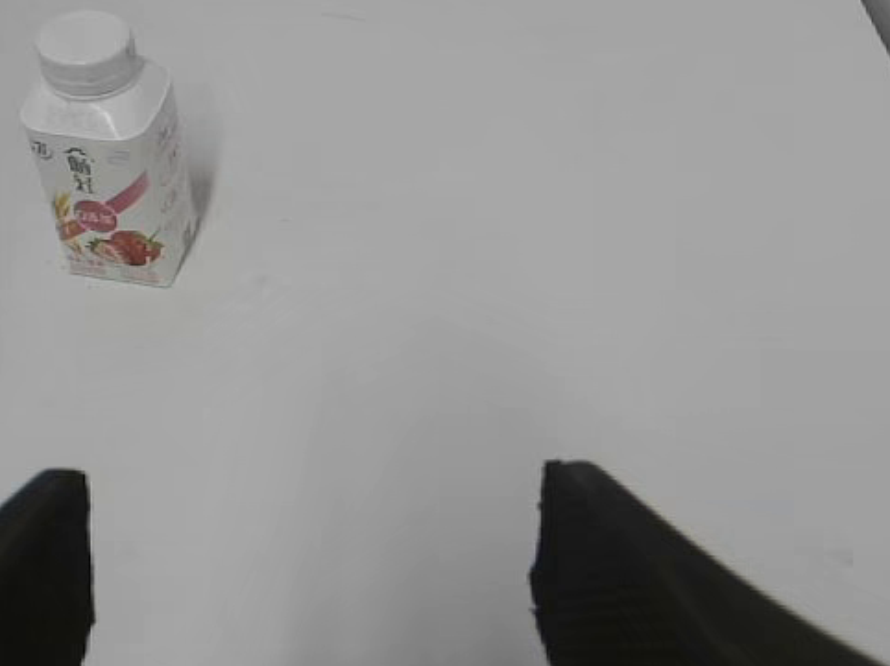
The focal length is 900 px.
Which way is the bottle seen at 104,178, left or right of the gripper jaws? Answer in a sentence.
The bottle seen at 104,178 is positioned to the gripper's left.
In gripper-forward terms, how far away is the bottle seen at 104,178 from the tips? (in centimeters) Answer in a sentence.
The bottle seen at 104,178 lies ahead of the gripper tips, along the gripper axis, by 28.2 centimeters.
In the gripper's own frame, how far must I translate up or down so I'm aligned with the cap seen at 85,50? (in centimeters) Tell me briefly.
Move the gripper 3.0 centimeters up.
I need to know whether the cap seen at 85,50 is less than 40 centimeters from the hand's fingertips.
Yes
